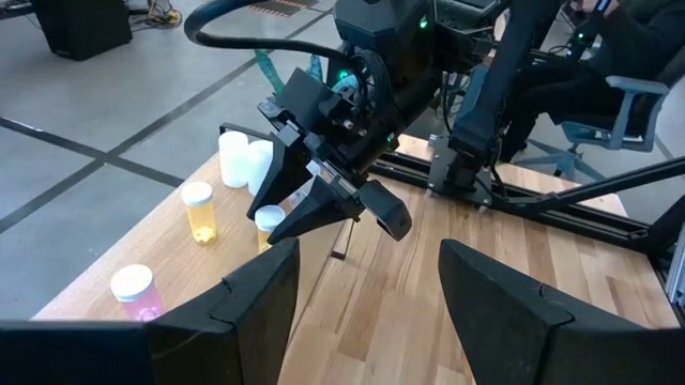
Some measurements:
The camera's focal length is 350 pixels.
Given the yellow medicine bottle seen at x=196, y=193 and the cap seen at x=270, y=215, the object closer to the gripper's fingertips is the cap.
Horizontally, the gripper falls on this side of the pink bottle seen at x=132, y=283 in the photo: right
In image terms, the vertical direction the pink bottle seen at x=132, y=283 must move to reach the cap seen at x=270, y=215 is up.
